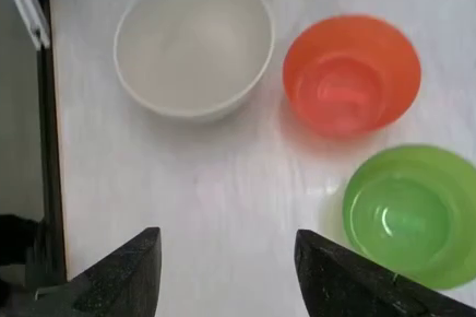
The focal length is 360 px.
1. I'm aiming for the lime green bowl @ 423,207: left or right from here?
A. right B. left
A
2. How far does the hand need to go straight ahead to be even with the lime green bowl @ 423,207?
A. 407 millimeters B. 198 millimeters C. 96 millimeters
B
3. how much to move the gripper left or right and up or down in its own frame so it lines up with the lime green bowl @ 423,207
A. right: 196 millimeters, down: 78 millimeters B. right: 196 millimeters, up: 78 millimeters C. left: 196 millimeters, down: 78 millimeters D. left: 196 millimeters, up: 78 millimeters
A
